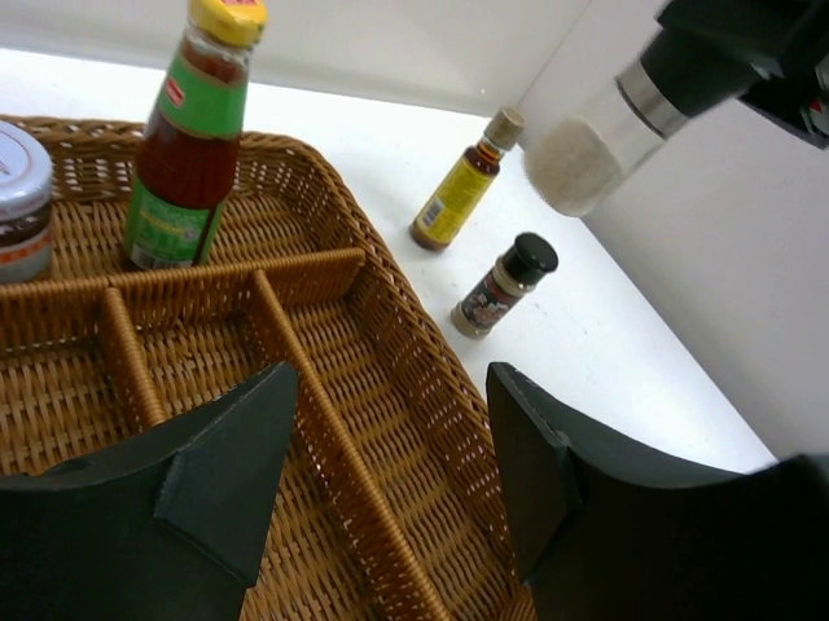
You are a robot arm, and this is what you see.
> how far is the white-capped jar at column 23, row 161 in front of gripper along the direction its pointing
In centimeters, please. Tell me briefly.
12.2 cm along the approach axis.
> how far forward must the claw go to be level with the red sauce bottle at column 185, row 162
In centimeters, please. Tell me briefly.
About 14.5 cm, forward only.
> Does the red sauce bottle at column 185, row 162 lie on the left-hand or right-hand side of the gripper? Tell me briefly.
Should be left.
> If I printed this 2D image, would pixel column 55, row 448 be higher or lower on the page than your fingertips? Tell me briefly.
Pixel column 55, row 448 is lower in the 2D image.
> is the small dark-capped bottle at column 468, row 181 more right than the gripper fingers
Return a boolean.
True
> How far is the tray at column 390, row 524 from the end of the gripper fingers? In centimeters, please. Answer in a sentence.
The tray at column 390, row 524 is 13.9 cm away.
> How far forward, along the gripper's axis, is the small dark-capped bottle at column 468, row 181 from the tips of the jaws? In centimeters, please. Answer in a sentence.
The small dark-capped bottle at column 468, row 181 is 30.5 cm ahead.
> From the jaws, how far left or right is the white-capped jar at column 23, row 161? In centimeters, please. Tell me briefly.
Maybe 17.3 cm to the left.
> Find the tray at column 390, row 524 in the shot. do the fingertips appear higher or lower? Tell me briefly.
In the shot, the fingertips appear higher than the tray at column 390, row 524.
